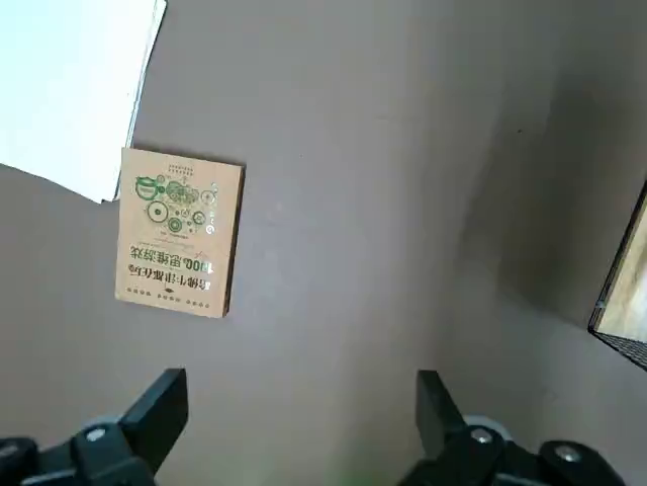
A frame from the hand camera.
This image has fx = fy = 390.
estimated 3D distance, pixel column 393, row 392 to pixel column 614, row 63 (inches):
22
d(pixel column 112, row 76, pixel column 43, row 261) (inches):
12
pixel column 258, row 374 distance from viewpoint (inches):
25
